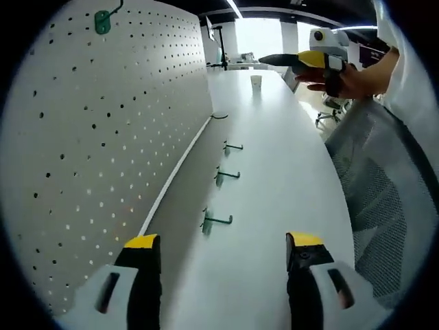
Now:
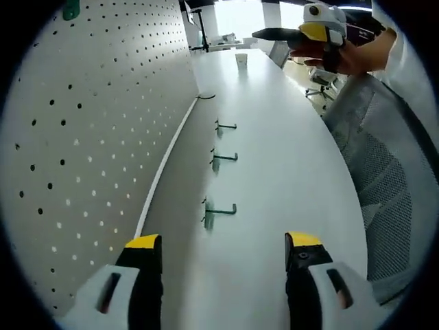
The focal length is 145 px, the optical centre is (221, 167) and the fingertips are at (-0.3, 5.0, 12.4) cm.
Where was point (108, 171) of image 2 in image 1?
[126, 173]
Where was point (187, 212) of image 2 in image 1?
[189, 218]
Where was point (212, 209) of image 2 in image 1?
[211, 218]
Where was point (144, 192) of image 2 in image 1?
[153, 197]
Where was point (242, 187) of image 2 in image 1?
[241, 201]
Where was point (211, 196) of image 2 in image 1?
[212, 206]
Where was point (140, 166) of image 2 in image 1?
[154, 173]
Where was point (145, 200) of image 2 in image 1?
[152, 205]
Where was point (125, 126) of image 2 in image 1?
[145, 137]
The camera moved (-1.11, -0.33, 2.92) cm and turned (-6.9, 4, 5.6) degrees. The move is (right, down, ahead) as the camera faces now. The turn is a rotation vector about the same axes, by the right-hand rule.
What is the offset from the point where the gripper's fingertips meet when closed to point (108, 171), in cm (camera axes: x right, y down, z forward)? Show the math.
Same point in image 1: (126, 173)
Lens distortion: too large to triangulate
Estimated depth ~ 13.2 cm
Right of the camera ~ -13.4 cm
Down from the camera ~ 0.4 cm
Offset = (right, down, depth) - fingertips = (-13.4, 0.4, 13.2) - (-0.3, 5.0, 12.4) = (-13.1, -4.6, 0.8) cm
Would the fingertips close on that exact spot? no
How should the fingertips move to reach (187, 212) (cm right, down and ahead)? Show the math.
Same point in image 1: (189, 218)
Lens distortion: small
Without the rotation = (189, 218) rotated by (6.9, -4, -5.6) degrees = (184, 203)
Disparity in y = 203 - 212 = -9 px, too small to triangulate
Estimated depth ~ 19.7 cm
Right of the camera ~ -4.9 cm
Down from the camera ~ 6.4 cm
Offset = (right, down, depth) - fingertips = (-4.9, 6.4, 19.7) - (-0.3, 5.0, 12.4) = (-4.6, 1.4, 7.3) cm
Would the fingertips close on that exact spot? no
